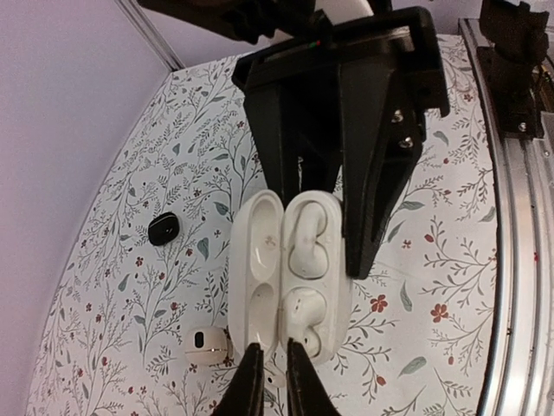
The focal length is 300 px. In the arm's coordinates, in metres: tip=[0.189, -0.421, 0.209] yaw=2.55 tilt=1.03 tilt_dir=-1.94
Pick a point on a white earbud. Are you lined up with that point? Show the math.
White earbud: at (308, 263)
Spot straight below the gripper: (348, 358)
Error right in the image ≈ 0.015 m (measured in the arm's xy plane; from this camera angle, the point appears left of the landing spot)
Error up in the image ≈ 0.030 m
Image right, in the arm's axes = (cos(yaw), sin(yaw)) = (cos(2.55), sin(2.55)) = (-0.830, 0.558)
Image up, in the arm's axes = (-sin(yaw), cos(yaw)) = (-0.558, -0.830)
Move = error right × image right + error up × image up = 0.015 × (-0.830, 0.558) + 0.030 × (-0.558, -0.830) = (-0.029, -0.017) m
New position = tip + move = (0.189, -0.421) + (-0.029, -0.017) = (0.160, -0.438) m
Distance to move = √((-0.029)² + (-0.017)²) = 0.034 m
Lined up (within 0.02 m)? 0.034 ≥ 0.02, so no
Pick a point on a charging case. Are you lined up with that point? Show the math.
Charging case: at (262, 279)
Spot straight below the gripper: (348, 358)
Error right in the image ≈ -0.002 m
Error up in the image ≈ 0.026 m
Image right, in the arm's axes = (cos(yaw), sin(yaw)) = (cos(2.55), sin(2.55)) = (-0.830, 0.558)
Image up, in the arm's axes = (-sin(yaw), cos(yaw)) = (-0.558, -0.830)
Move = error right × image right + error up × image up = -0.002 × (-0.830, 0.558) + 0.026 × (-0.558, -0.830) = (-0.013, -0.023) m
New position = tip + move = (0.189, -0.421) + (-0.013, -0.023) = (0.176, -0.444) m
Distance to move = √((-0.013)² + (-0.023)²) = 0.026 m
Lined up (within 0.02 m)? 0.026 ≥ 0.02, so no
